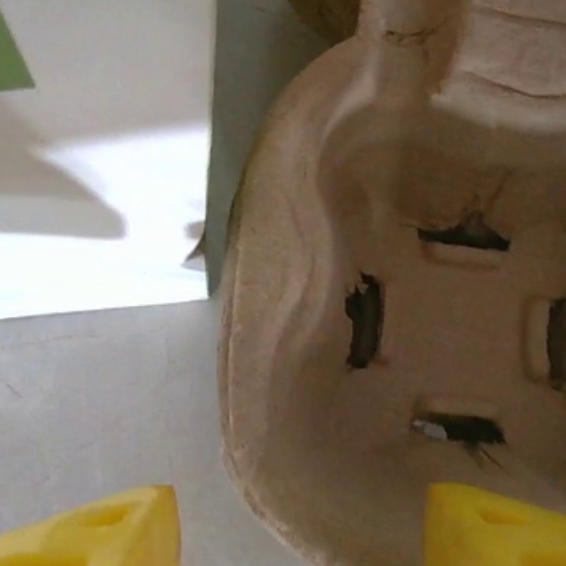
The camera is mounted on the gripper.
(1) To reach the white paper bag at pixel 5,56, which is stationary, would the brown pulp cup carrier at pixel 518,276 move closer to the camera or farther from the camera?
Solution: Closer.
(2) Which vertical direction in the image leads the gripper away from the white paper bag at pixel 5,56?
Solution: Down.
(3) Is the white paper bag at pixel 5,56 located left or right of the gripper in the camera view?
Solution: Left.
